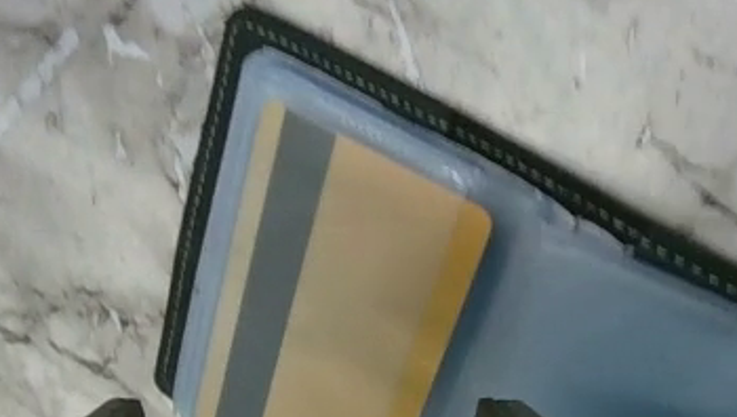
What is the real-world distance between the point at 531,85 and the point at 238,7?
0.239ft

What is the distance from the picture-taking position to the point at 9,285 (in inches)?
11.45

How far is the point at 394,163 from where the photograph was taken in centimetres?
17.1

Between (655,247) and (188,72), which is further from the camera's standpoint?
(188,72)

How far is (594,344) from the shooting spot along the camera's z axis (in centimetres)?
15.4

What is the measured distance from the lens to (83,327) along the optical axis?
26.9cm

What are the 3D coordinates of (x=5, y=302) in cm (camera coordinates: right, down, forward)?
(-11.9, 3.1, 29.4)

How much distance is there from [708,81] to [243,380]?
118 mm

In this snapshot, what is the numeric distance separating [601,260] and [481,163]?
0.029m

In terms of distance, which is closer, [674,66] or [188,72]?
[674,66]

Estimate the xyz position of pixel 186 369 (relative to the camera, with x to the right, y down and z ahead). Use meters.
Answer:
(-0.044, 0.039, 0.218)

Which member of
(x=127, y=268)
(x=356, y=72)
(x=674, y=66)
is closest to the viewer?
(x=674, y=66)

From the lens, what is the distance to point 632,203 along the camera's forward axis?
0.156 meters

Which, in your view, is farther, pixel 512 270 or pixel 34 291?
pixel 34 291

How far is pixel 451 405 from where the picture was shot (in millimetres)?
175

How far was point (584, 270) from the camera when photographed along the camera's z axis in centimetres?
15.3

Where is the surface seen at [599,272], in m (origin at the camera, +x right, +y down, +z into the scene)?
(0.038, 0.011, 0.151)

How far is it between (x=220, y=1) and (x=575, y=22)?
0.086 meters

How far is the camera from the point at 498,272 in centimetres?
16.3

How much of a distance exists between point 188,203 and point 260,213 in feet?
0.106

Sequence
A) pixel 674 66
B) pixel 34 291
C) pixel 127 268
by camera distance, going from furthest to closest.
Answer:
pixel 34 291 > pixel 127 268 > pixel 674 66

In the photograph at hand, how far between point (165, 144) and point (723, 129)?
136 millimetres

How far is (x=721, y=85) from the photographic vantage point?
0.473 ft
